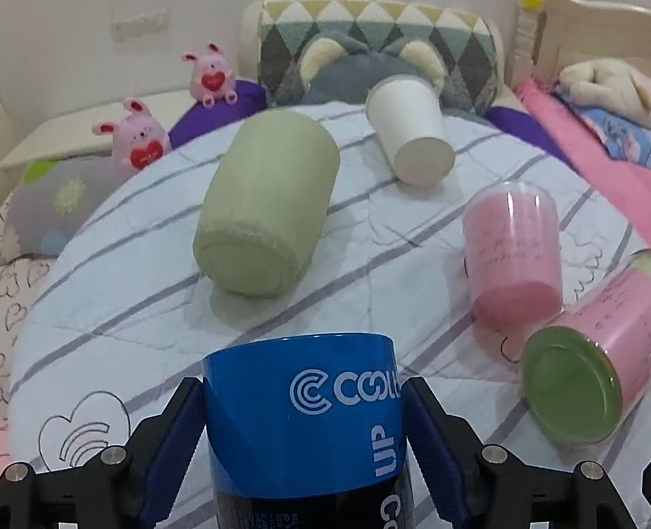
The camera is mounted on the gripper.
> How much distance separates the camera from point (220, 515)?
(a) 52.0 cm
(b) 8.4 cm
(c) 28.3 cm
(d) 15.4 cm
b
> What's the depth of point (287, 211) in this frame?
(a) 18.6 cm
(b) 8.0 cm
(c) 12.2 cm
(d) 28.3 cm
a
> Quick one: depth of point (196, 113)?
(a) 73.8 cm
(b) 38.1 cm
a
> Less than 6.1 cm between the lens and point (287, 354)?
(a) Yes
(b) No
b
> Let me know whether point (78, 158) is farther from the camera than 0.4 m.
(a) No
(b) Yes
b
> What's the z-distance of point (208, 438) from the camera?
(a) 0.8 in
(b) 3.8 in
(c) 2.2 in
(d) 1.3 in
b
